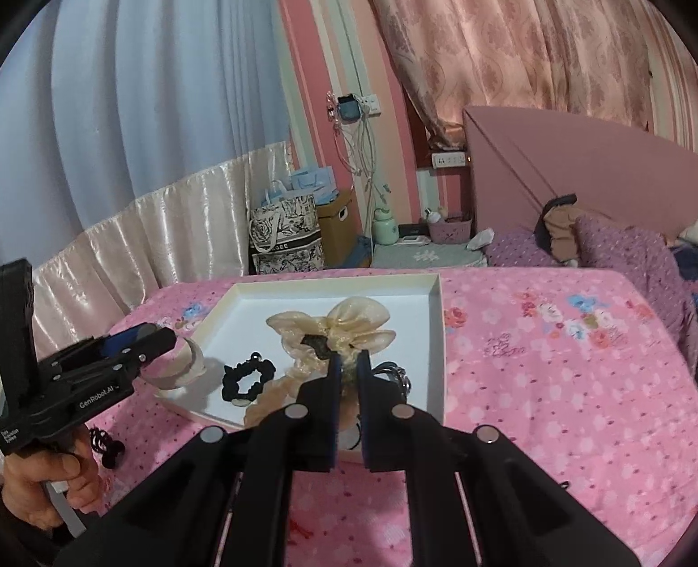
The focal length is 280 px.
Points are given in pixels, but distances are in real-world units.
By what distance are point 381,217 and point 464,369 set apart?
101.9 cm

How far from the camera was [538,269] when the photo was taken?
14.08 inches

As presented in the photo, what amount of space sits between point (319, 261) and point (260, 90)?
783 millimetres

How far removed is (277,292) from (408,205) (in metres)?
0.94

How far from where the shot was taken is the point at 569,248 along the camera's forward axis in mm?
745

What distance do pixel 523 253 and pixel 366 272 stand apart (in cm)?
73.1

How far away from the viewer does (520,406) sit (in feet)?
0.65

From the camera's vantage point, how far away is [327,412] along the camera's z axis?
7.6cm

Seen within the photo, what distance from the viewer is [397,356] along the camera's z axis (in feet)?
0.96

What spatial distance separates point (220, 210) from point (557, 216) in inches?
47.69

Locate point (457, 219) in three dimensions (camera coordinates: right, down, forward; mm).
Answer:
(482, -287, 1137)

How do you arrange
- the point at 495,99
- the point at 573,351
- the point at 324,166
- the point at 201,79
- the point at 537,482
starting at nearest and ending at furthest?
the point at 537,482, the point at 573,351, the point at 201,79, the point at 495,99, the point at 324,166

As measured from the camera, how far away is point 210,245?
771mm

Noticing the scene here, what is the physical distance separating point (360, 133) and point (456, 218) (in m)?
0.57

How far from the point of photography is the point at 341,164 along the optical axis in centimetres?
118.3

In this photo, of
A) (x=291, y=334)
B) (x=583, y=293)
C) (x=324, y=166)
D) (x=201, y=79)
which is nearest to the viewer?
(x=291, y=334)

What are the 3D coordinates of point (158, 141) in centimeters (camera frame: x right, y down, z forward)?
(-48.7, -36.7, 51.0)

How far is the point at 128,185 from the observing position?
0.48m

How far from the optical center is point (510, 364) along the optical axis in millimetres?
238

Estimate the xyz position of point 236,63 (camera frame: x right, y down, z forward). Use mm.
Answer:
(-375, -742, 646)

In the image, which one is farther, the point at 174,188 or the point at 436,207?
the point at 436,207

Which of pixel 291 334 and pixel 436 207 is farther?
pixel 436 207
